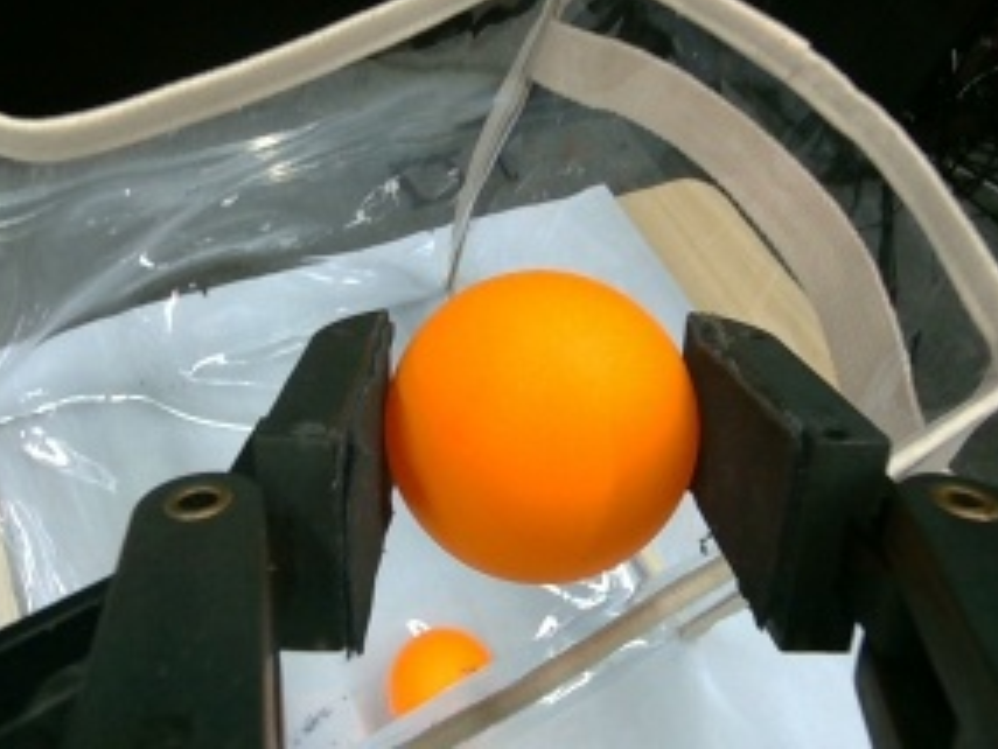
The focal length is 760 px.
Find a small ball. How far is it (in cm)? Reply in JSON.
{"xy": [435, 666], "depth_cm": 26.8}
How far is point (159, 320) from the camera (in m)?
0.36
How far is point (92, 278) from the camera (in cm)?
26.2
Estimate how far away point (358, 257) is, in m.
0.40
